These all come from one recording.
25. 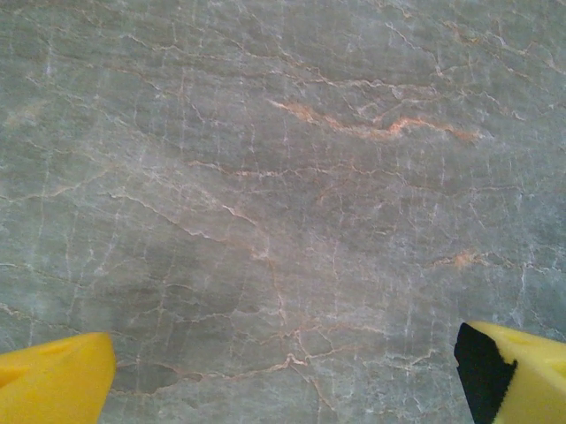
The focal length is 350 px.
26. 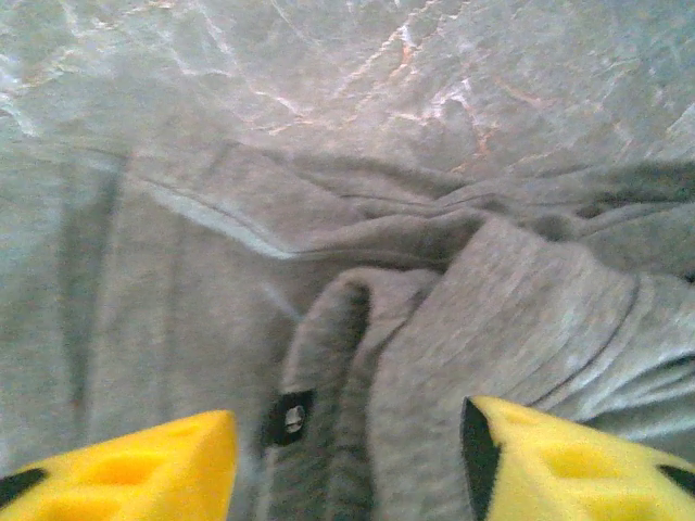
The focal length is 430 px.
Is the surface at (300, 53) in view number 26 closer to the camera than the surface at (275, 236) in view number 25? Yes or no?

Yes

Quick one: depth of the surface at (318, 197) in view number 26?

0.159 meters

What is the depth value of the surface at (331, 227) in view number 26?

0.153 meters

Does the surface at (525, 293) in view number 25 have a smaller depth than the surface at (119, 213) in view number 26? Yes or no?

No

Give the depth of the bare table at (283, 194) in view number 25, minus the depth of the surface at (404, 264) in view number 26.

0.074 meters

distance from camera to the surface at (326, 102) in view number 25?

0.246 meters

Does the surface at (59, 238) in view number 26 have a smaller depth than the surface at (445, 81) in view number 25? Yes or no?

Yes

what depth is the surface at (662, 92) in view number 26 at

0.198 meters

